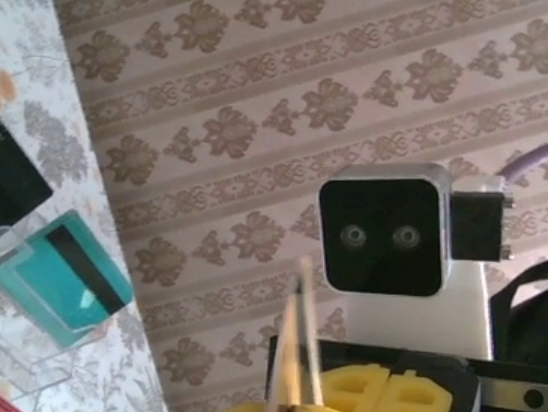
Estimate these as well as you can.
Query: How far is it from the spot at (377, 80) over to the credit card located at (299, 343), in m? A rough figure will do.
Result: About 0.67 meters.
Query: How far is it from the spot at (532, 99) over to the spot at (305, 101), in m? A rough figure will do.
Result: About 0.28 meters.
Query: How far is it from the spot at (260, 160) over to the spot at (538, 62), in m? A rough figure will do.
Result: About 0.37 meters.
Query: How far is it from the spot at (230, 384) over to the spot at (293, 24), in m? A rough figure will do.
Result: About 0.48 meters.
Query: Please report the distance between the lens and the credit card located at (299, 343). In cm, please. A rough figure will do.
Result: Its depth is about 11 centimeters.
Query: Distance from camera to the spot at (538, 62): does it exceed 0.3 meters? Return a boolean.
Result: true
